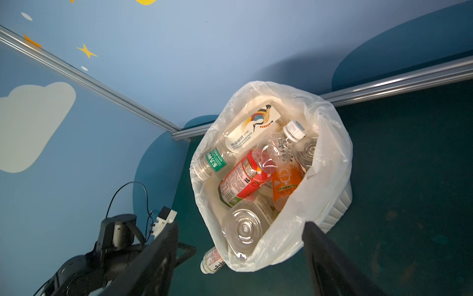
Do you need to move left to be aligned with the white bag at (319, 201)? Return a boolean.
False
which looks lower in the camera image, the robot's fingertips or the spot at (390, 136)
The robot's fingertips.
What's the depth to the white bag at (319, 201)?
19.5 cm.
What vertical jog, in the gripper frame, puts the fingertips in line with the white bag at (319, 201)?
Down by 5.8 cm.
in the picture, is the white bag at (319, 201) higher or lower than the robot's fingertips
Higher.
